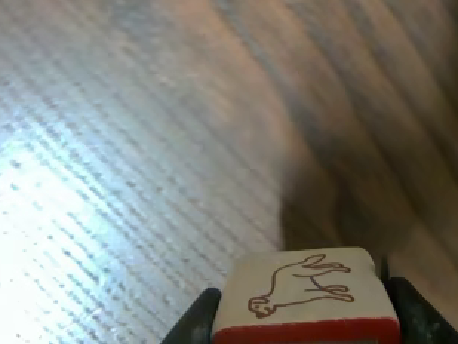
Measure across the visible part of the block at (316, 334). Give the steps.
True size: about 2.8 cm
Edges: (212, 341), (398, 330)
Apparent size = sqrt((398 - 212)^2 + (341 - 330)^2) = 186 px
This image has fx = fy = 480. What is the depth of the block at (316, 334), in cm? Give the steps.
Depth = focal length * true size / apparent size = 480 * 2.8 / 186 = 7.2 cm
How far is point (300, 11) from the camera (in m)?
0.120
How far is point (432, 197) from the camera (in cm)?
13.1
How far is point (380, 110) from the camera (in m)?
0.126
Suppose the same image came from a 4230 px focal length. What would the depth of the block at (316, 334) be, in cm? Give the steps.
Depth = focal length * true size / apparent size = 4230 * 2.8 / 186 = 63.7 cm
